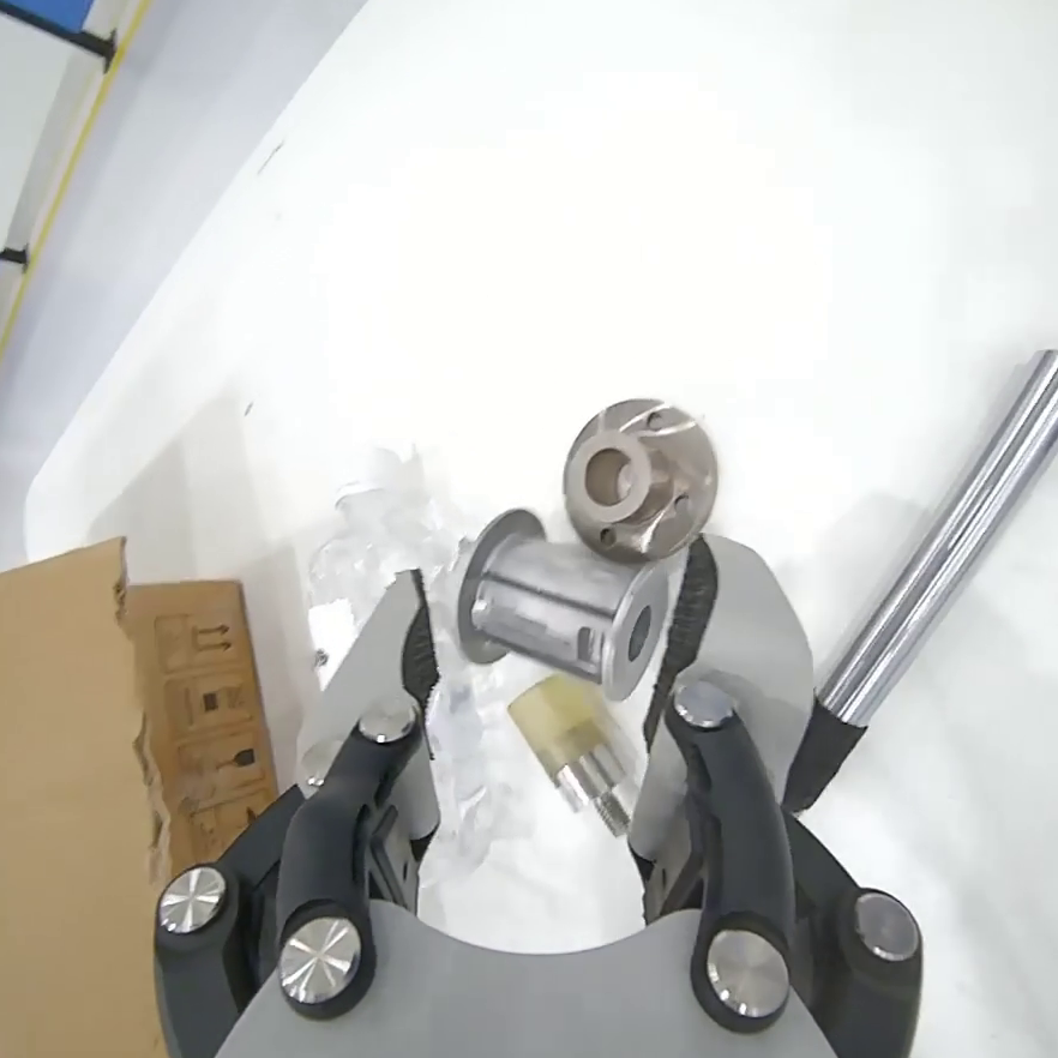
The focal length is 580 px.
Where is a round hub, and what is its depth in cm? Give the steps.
Position in the image: (643, 478)
Edge pixels: (619, 403), (662, 558)
Span in pixels = √((662 - 619)² + (558 - 403)²) = 161 px
Real span ≈ 5.3 cm
Distance from the camera = focal length × real span / span in pixels = 580 × 5.3 / 161 = 19.1 cm
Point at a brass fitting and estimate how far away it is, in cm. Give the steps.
Position in the image: (577, 750)
Edge pixels: (549, 779), (623, 732)
Span in pixels = √((623 - 549)² + (779 - 732)²) = 88 px
Real span ≈ 3.1 cm
Distance from the camera = focal length × real span / span in pixels = 580 × 3.1 / 88 = 20.4 cm
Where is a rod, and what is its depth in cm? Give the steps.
Position in the image: (955, 546)
Edge pixels: (933, 520), (985, 552)
Span in pixels = √((985 - 933)² + (552 - 520)²) = 61 px
Real span ≈ 1.5 cm
Distance from the camera = focal length × real span / span in pixels = 580 × 1.5 / 61 = 14.3 cm
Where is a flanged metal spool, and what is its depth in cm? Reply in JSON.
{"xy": [547, 618], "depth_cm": 17.1}
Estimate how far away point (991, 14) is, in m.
0.133
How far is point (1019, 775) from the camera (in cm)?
14.2
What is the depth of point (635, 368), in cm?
20.5
